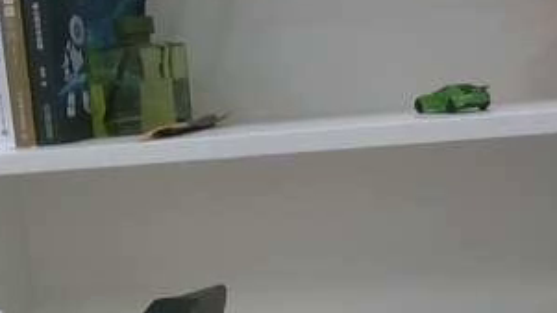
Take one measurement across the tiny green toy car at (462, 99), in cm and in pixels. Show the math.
True size ~ 7.2 cm
Edge pixels: (415, 99), (491, 99)
Size in pixels = 491 - 415 = 76 px
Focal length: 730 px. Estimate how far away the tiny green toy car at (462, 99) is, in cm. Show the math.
Depth = focal length * true size / size in pixels = 730 * 7.2 / 76 = 69.2 cm
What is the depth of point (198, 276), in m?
0.864
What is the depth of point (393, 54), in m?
0.820
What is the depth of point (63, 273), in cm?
88.0
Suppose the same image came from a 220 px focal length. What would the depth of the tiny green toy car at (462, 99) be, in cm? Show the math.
Depth = focal length * true size / size in pixels = 220 * 7.2 / 76 = 20.8 cm
